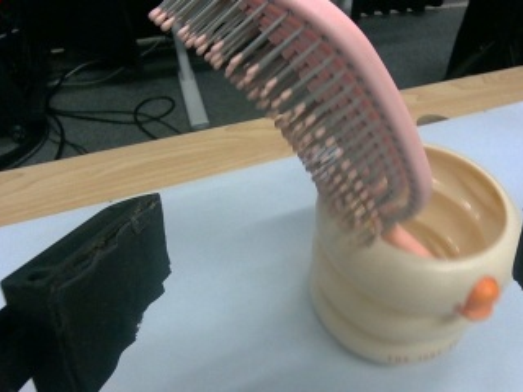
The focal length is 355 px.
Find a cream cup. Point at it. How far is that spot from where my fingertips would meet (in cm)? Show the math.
Where the fingertips would meet: pixel (339, 216), depth ≈ 11.2 cm
Cream cup: pixel (411, 286), depth ≈ 14.8 cm
Forward = object depth - fingertip depth = 14.8 - 11.2 = 3.6 cm
Right of the fingertips ≈ 3.3 cm
Down from the fingertips ≈ 3.1 cm
Distance = sqrt(forward^2 + right^2 + down^2) = sqrt(3.6^2 + 3.3^2 + 3.1^2) = 5.8 cm
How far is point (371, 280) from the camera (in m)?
0.154
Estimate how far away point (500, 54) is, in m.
1.254
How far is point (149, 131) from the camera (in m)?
1.331
